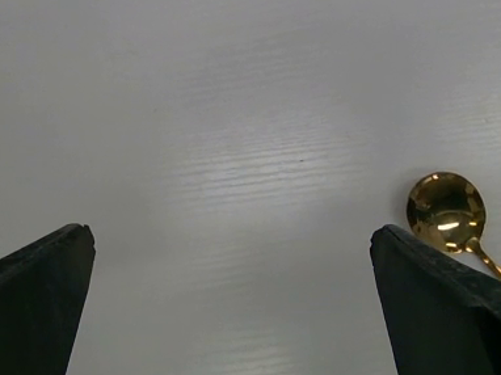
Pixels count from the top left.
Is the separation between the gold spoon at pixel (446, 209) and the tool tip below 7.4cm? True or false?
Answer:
False
